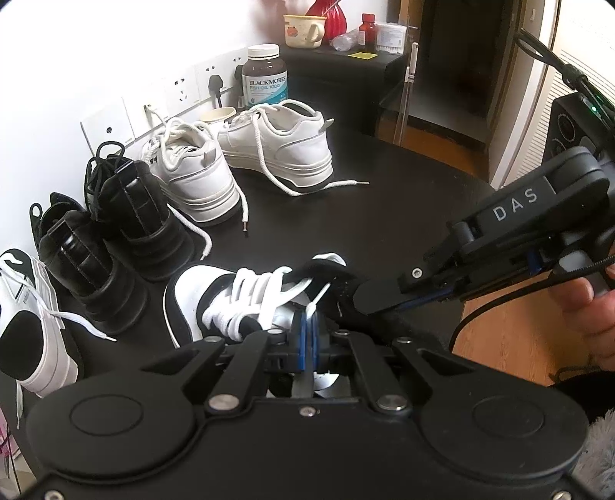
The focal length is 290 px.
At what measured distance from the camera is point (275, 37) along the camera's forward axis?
62.4 centimetres

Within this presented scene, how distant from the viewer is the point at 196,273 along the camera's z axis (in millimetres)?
244

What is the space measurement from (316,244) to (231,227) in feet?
0.394

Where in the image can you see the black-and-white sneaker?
(215, 296)

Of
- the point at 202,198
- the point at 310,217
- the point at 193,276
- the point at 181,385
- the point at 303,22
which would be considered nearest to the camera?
the point at 181,385

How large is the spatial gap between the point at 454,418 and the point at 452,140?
265.2 cm

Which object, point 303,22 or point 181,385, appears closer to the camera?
point 181,385

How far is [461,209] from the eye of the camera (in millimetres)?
425

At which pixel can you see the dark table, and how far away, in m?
(384, 215), 0.409 m

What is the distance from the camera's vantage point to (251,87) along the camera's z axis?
549 mm

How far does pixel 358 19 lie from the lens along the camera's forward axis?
0.908 m

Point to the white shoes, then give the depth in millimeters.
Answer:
(246, 148), 413 millimeters

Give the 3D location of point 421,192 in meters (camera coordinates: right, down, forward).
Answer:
(0.188, -0.096, 0.446)

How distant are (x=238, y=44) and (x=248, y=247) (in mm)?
524

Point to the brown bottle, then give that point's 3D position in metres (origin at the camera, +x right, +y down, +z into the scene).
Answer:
(264, 75), at (-0.092, -0.372, 0.528)

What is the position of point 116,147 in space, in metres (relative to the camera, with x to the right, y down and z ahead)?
(-0.339, -0.182, 0.402)

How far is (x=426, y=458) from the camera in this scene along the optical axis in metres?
0.041

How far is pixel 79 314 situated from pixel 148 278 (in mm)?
118

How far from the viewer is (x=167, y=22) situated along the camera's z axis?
0.367 meters

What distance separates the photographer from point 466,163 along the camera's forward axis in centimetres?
190.4

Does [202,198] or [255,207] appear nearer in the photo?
[202,198]
